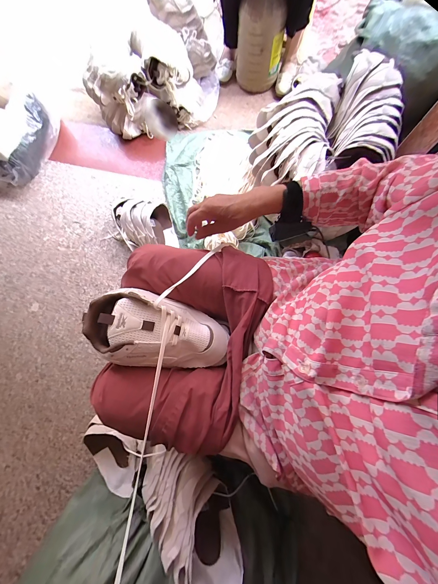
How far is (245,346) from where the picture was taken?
38.7 centimetres

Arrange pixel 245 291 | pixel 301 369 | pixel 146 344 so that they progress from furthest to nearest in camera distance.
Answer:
pixel 245 291, pixel 146 344, pixel 301 369

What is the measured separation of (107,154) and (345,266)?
1.185 meters

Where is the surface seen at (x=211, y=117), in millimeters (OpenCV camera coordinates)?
(-38, -850, 1118)

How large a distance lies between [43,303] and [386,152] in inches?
49.09

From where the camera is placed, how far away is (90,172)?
3.281 ft

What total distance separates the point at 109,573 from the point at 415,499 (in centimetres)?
72.8

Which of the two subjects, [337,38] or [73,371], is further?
[337,38]

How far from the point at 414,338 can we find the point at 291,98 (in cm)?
89.0

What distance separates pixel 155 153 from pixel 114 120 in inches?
7.86

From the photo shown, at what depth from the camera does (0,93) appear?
0.964m

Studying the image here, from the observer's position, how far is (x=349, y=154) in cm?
68.5

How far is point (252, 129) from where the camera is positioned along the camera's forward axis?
111.3 centimetres

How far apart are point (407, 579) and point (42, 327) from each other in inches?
41.66

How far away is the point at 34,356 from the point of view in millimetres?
836

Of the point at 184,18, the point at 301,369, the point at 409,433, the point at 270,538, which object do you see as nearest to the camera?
the point at 409,433

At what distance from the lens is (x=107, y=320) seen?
36.1 cm

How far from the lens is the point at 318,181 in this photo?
1.219ft

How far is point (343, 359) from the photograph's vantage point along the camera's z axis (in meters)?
0.248

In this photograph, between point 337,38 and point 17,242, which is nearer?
point 17,242

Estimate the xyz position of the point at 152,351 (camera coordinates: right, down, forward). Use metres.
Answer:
(-0.107, 0.095, 0.367)

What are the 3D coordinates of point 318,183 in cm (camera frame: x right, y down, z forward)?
(16.0, -17.4, 37.0)

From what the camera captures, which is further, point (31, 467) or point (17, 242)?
point (17, 242)
